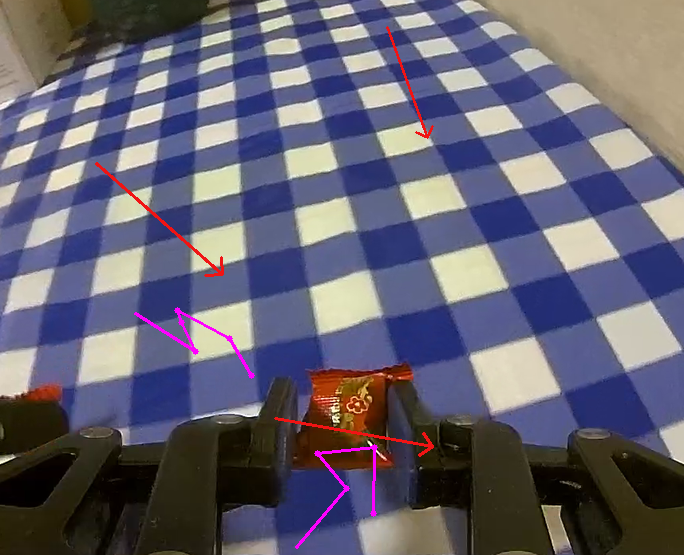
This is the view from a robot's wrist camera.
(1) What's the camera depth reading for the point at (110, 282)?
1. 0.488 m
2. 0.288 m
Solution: 2
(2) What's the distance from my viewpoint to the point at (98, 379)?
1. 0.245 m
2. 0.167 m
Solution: 1
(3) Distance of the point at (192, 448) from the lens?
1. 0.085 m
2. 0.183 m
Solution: 1
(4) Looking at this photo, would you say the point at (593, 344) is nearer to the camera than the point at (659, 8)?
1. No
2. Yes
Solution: 2
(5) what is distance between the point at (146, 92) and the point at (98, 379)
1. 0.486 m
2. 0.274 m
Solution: 2
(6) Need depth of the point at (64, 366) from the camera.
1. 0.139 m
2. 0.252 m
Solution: 2
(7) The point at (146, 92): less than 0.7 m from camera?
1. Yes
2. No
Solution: 1
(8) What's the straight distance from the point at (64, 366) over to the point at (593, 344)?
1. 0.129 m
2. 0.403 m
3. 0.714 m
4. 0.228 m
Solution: 4
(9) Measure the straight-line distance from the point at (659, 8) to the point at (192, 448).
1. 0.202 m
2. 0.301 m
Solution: 2
